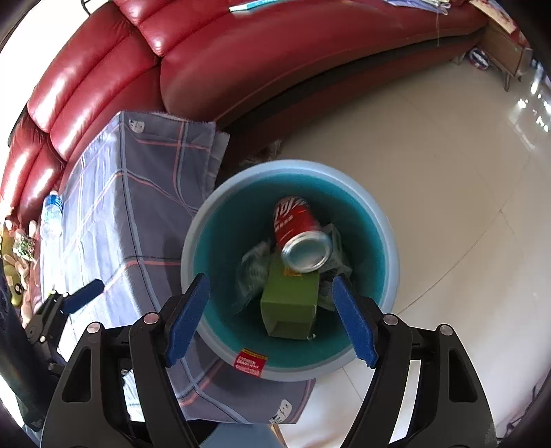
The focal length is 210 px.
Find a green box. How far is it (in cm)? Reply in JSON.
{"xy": [289, 296], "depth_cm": 21.0}
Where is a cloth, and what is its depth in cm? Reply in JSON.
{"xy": [136, 189], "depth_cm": 26.5}
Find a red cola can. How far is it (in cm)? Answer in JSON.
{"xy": [305, 246], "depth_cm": 21.2}
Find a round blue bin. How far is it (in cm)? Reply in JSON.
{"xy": [234, 218], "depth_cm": 27.1}
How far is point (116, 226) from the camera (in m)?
0.217
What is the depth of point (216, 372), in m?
0.200
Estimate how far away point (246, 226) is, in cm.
29.7
